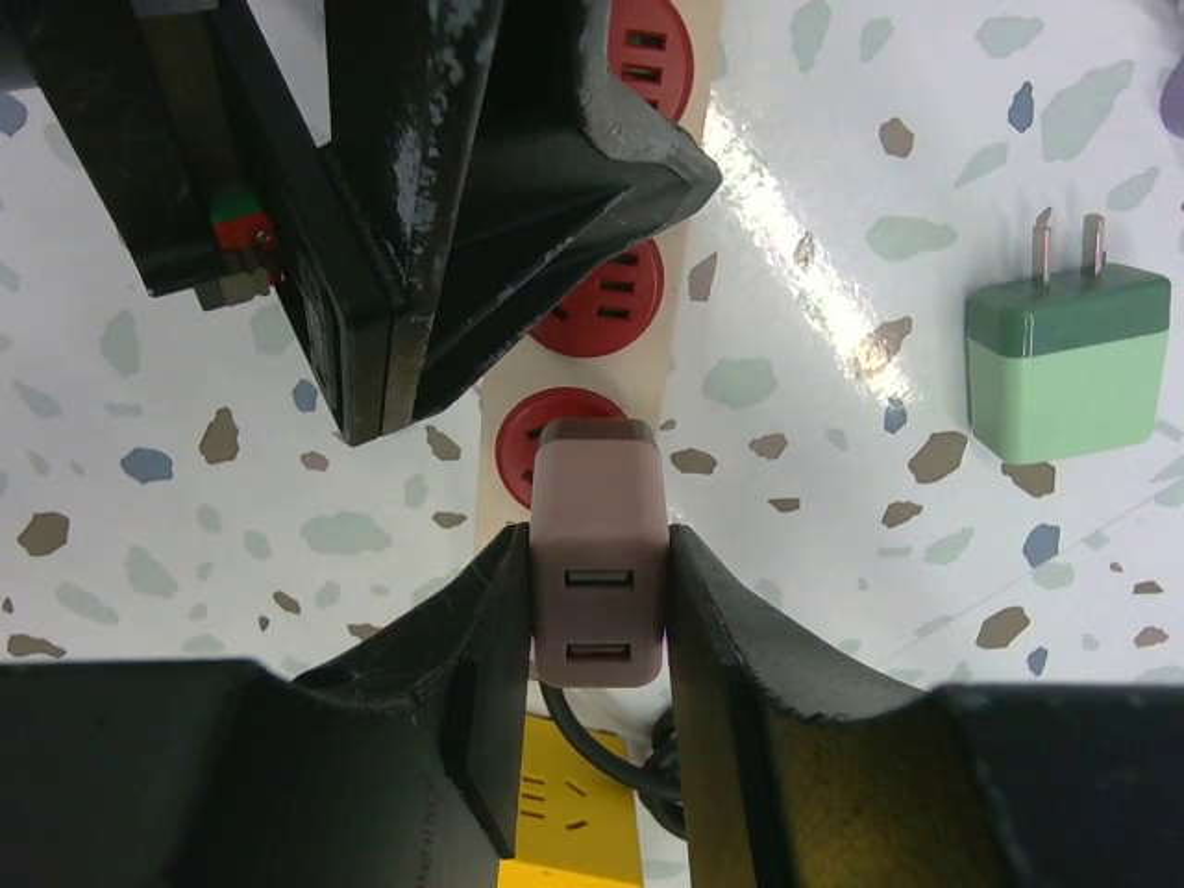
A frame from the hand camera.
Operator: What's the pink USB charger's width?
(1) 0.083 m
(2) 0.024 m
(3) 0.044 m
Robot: (2)
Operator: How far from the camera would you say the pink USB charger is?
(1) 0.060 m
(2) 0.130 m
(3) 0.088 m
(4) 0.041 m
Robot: (2)
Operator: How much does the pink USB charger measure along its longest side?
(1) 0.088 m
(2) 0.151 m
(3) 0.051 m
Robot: (3)
